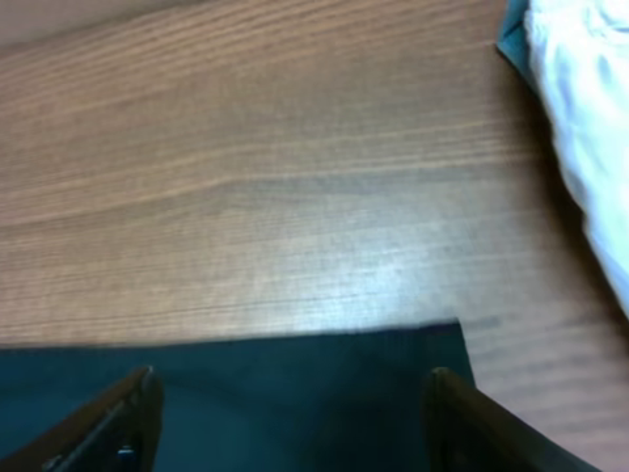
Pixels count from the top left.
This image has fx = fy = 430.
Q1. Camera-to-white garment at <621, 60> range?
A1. 0.162 metres

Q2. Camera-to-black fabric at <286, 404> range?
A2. 0.241 metres

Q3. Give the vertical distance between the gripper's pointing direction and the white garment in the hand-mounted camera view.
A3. Up 0.065 metres

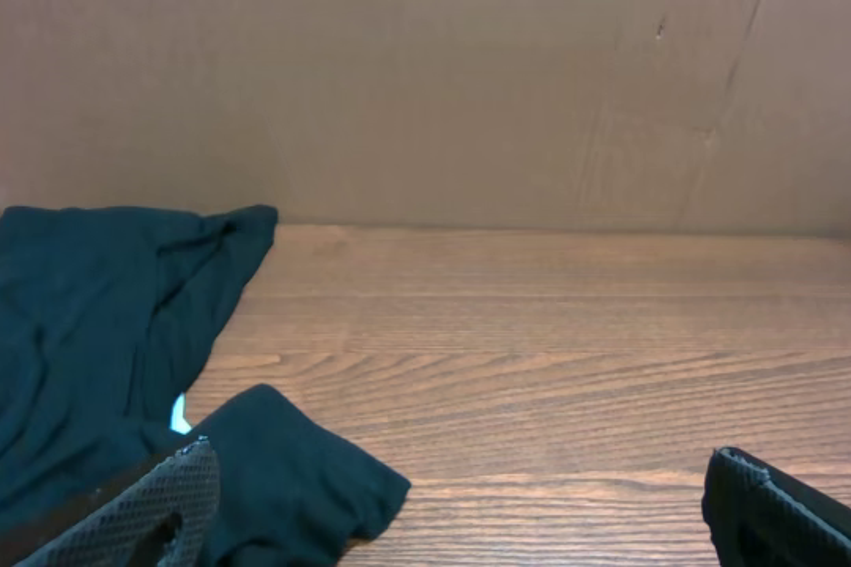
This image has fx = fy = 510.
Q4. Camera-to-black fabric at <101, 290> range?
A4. 0.391 metres

